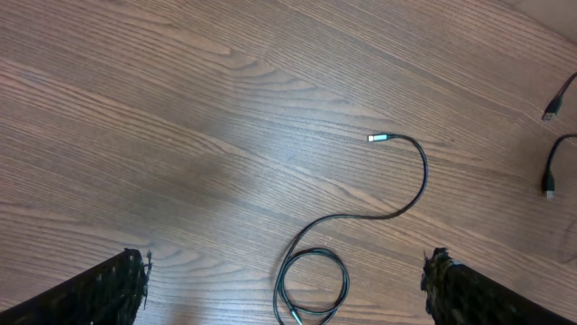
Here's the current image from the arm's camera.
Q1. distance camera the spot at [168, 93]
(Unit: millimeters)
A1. About 393 millimeters

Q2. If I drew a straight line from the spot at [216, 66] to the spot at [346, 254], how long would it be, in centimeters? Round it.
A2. About 34 centimeters

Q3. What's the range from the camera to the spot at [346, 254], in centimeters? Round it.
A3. About 45 centimeters

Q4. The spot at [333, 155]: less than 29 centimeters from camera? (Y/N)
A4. N

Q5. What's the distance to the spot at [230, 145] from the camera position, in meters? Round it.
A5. About 0.41 meters

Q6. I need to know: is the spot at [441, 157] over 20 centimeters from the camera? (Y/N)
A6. Y

